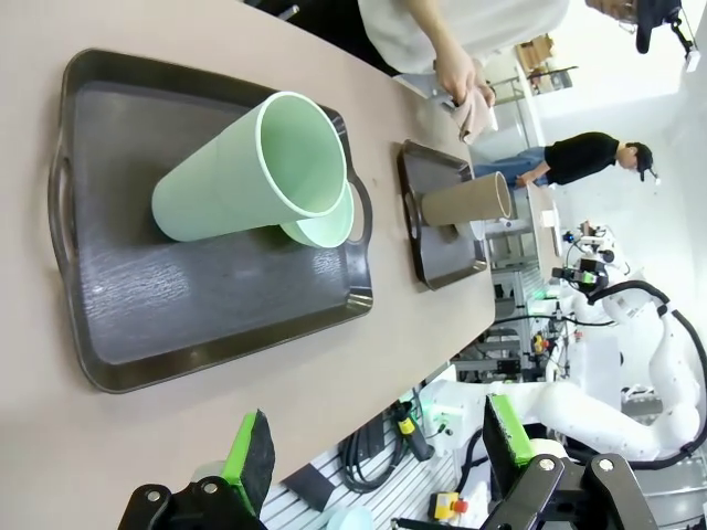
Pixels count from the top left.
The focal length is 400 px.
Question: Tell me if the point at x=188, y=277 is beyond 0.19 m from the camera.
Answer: Yep.

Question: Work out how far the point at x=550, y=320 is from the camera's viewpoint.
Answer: From the lens, the point at x=550, y=320 is about 2.461 m away.

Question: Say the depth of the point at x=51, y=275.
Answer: The camera's distance to the point at x=51, y=275 comes out to 0.243 m.

